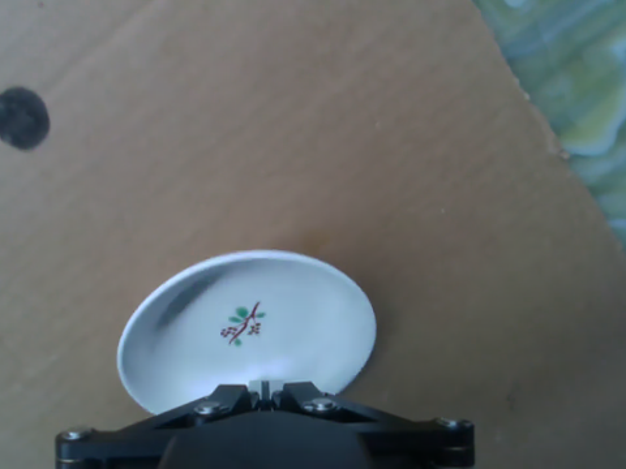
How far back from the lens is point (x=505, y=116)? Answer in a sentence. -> Its depth is about 246 millimetres.
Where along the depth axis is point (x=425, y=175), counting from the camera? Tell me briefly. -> About 248 millimetres.
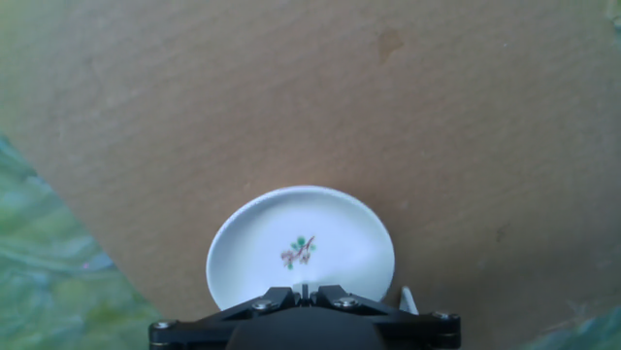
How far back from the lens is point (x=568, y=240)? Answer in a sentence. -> Its depth is about 272 millimetres.
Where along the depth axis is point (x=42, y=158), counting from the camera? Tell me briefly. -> About 219 millimetres.
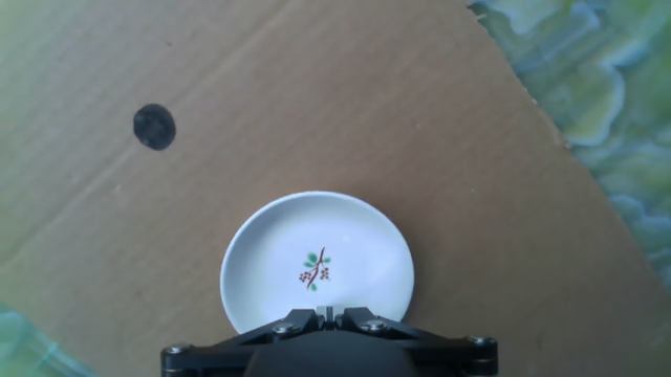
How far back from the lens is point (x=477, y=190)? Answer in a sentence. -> Its depth is about 263 millimetres.
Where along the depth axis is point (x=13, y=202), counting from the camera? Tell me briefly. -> About 244 millimetres.
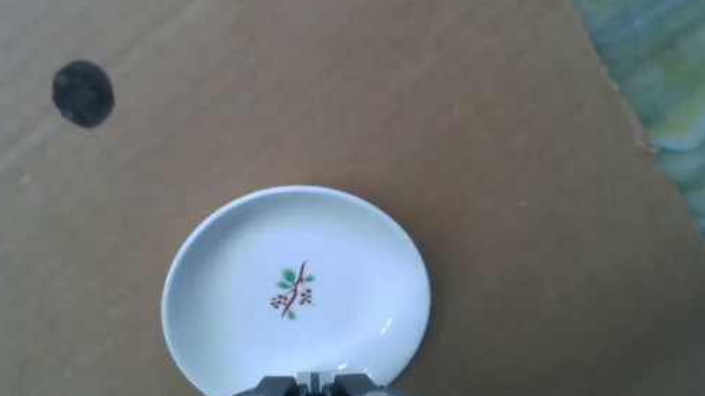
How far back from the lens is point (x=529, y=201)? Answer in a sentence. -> Its depth is about 263 millimetres.
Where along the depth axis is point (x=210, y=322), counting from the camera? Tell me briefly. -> About 237 millimetres.
